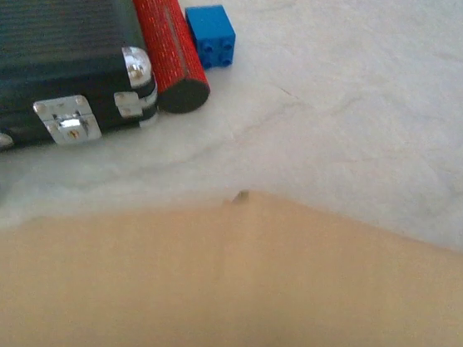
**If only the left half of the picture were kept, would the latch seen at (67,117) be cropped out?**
no

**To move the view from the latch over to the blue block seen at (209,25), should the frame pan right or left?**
right

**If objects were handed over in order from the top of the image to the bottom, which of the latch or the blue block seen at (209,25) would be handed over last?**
the latch

